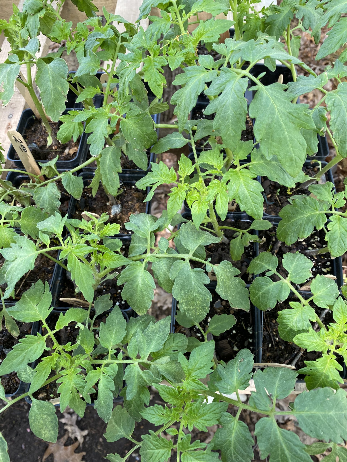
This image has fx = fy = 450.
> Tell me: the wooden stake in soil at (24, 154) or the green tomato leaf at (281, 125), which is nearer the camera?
the green tomato leaf
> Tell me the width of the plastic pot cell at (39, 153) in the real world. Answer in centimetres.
8.9 cm
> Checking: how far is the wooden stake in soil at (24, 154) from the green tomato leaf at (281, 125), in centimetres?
28.7 cm
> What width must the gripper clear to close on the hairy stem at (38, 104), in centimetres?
0.5 cm
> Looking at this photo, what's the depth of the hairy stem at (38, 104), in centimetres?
48.9 cm
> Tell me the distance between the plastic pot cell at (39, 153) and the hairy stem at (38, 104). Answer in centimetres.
7.0 cm
